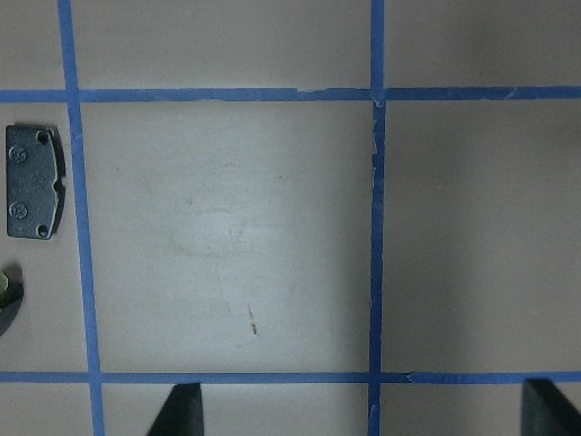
The camera sees the surface at 407,157 at a depth of 41.2 cm.
From the look of it, the surface at 302,140 is 41.4 cm from the camera.
As the crow flies, the surface at 407,157 to the surface at 427,335 is 15.4 cm.
In this image, the depth of the surface at 73,103 is roughly 41.9 cm.
Relative to the camera, the surface at 88,312 sits at a depth of 45.6 cm.
The surface at 158,12 lies at roughly 40.1 cm from the camera.
Along the camera's viewing axis, the surface at 427,335 is 44.2 cm out.
Seen from the camera, the surface at 564,389 lies at a depth of 44.5 cm.
